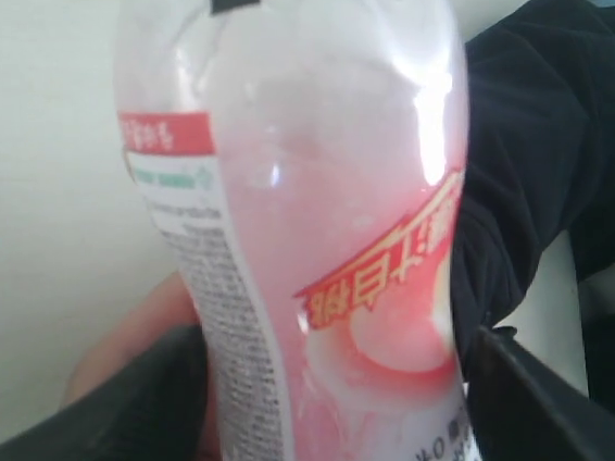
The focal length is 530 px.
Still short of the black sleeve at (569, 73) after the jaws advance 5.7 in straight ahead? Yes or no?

Yes

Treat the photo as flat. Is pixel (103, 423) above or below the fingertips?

Below

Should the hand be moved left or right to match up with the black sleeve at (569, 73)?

Right

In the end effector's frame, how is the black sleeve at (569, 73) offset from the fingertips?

5.5 in to the right / 1.6 in up / 9.5 in forward

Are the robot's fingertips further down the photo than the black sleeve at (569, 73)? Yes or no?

Yes

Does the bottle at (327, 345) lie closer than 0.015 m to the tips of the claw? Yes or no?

No

